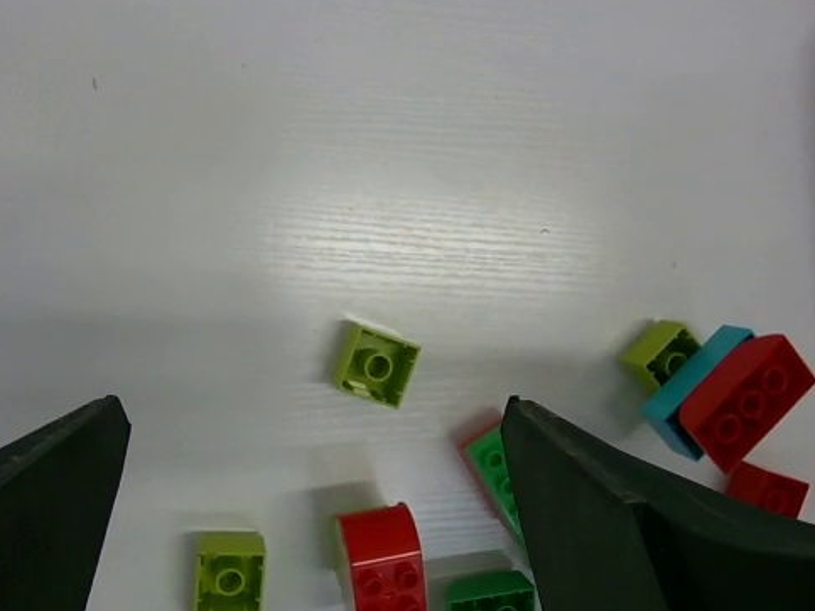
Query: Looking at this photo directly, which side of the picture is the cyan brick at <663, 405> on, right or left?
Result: Right.
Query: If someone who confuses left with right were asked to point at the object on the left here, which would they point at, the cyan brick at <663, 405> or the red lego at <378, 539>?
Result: The cyan brick.
